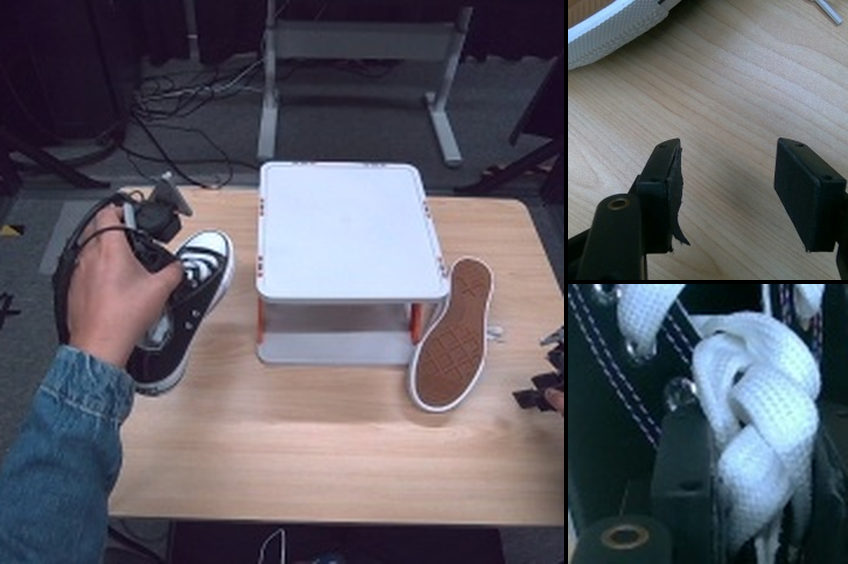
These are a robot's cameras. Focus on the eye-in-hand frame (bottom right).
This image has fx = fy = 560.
In this photo, of pixel (758, 407) and pixel (745, 308), the one closer to the camera is pixel (758, 407).
The camera sees pixel (597, 295) at a depth of 122 millimeters.
The camera's distance to pixel (820, 448) comes out to 99 millimeters.
In this image, the depth of pixel (797, 375) is roughly 113 millimeters.
